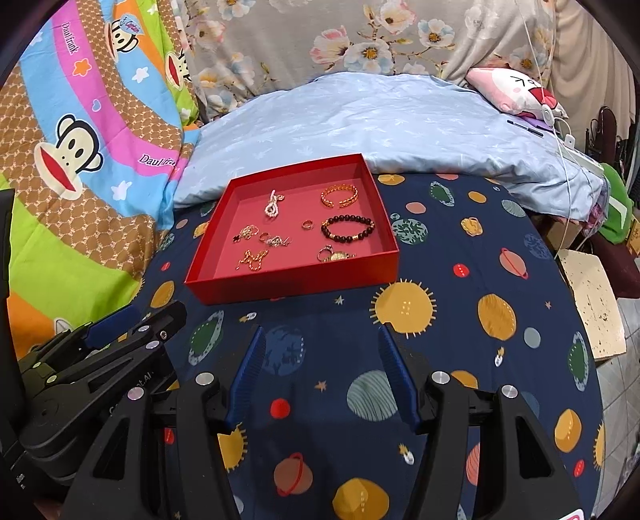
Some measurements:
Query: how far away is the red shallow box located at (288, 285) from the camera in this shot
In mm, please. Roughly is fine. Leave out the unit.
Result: 263
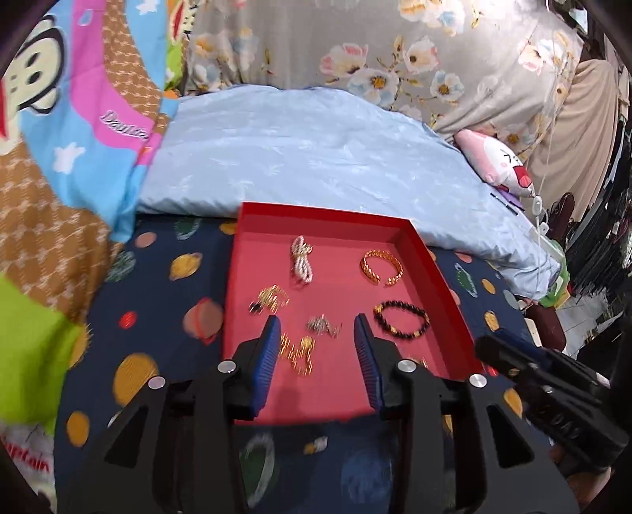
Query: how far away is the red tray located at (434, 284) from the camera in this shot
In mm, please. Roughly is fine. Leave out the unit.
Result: 277
